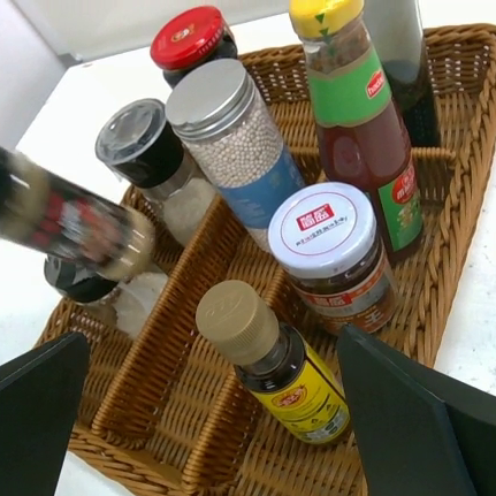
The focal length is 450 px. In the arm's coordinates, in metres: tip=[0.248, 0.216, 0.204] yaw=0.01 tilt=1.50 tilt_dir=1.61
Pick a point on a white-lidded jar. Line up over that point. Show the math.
White-lidded jar: pixel (325, 242)
Where the gripper would land: (348, 460)
Gap right in the picture ≈ 0.028 m, after correcting for the viewing angle (in raw pixels, the point is left of the landing spot)
Gap up in the picture ≈ 0.090 m
Picture right, in the arm's axes = (cos(yaw), sin(yaw)) = (cos(0.01), sin(0.01)) = (1.000, 0.010)
Picture up, in the arm's axes = (-sin(yaw), cos(yaw)) = (-0.010, 1.000)
Move = gap right × picture right + gap up × picture up = 0.028 × (1.000, 0.010) + 0.090 × (-0.010, 1.000) = (0.027, 0.090) m
Target = tip + move = (0.248, 0.216) + (0.027, 0.090) = (0.275, 0.306) m
Length of the move = √(0.027² + 0.090²) = 0.094 m
Lined up to begin with (within 0.02 m)? 0.094 ≥ 0.02, so no
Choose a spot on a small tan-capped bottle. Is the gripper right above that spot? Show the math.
Small tan-capped bottle: pixel (279, 368)
Where the gripper would land: (348, 460)
Gap right in the picture ≈ 0.000 m
Gap up in the picture ≈ 0.015 m
Picture right, in the arm's axes = (cos(yaw), sin(yaw)) = (cos(0.01), sin(0.01)) = (1.000, 0.010)
Picture up, in the arm's axes = (-sin(yaw), cos(yaw)) = (-0.010, 1.000)
Move = gap right × picture right + gap up × picture up = 0.000 × (1.000, 0.010) + 0.015 × (-0.010, 1.000) = (0.000, 0.015) m
Target = tip + move = (0.248, 0.216) + (0.000, 0.015) = (0.248, 0.231) m
Length of the move = √(0.000² + 0.015²) = 0.015 m
Lined up (within 0.02 m)? 0.015 < 0.02, so yes
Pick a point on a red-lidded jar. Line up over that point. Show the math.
Red-lidded jar: pixel (197, 37)
Where the gripper would land: (348, 460)
Gap right in the picture ≈ -0.031 m
Gap up in the picture ≈ 0.286 m
Picture right, in the arm's axes = (cos(yaw), sin(yaw)) = (cos(0.01), sin(0.01)) = (1.000, 0.010)
Picture up, in the arm's axes = (-sin(yaw), cos(yaw)) = (-0.010, 1.000)
Move = gap right × picture right + gap up × picture up = -0.031 × (1.000, 0.010) + 0.286 × (-0.010, 1.000) = (-0.034, 0.286) m
Target = tip + move = (0.248, 0.216) + (-0.034, 0.286) = (0.214, 0.502) m
Length of the move = √((-0.034)² + 0.286²) = 0.288 m
Lined up to begin with (within 0.02 m)? 0.288 ≥ 0.02, so no
